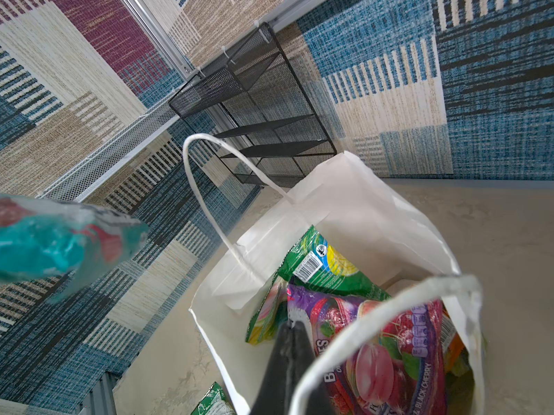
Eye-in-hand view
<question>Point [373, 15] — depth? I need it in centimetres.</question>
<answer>Close to 35.7 cm.</answer>
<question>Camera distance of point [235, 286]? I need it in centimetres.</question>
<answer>Roughly 23.7 cm.</answer>
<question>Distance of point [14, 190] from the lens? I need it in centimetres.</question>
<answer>Depth: 54.5 cm.</answer>
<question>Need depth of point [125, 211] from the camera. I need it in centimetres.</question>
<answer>I'd say 68.0 cm.</answer>
